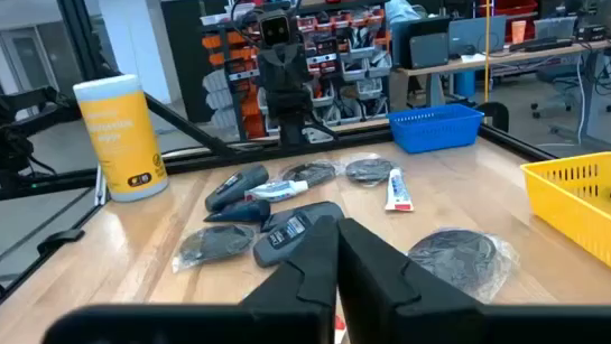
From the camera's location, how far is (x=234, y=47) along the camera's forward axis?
2516mm

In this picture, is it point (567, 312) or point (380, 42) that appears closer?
point (567, 312)

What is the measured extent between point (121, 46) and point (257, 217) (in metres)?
4.026

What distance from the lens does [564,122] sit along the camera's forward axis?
9.648 ft

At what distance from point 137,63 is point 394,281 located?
4358mm

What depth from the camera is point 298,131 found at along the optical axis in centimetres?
75.5

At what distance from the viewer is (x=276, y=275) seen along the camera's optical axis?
0.227ft

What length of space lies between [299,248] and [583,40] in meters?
2.547

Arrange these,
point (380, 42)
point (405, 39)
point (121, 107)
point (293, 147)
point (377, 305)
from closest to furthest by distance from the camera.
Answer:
point (377, 305), point (121, 107), point (293, 147), point (405, 39), point (380, 42)

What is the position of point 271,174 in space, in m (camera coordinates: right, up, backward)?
(-0.062, -0.004, -0.674)

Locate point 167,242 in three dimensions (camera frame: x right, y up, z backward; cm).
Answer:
(-18.9, -9.7, -49.5)

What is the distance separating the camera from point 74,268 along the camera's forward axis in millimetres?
462

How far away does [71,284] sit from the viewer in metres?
0.432

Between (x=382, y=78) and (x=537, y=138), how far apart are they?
137.7cm

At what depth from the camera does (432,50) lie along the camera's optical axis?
1.904 meters

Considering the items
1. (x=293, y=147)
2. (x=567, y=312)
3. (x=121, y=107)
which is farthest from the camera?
(x=293, y=147)

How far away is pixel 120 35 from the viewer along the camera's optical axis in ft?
12.321

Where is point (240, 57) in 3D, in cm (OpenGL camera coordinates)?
(-45.3, 79.4, -252.6)

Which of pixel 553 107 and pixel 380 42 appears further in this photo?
pixel 553 107

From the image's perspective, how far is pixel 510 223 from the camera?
43.3cm

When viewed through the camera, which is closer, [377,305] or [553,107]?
[377,305]

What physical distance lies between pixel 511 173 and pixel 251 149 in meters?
0.473

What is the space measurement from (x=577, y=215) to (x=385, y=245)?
1.201 ft
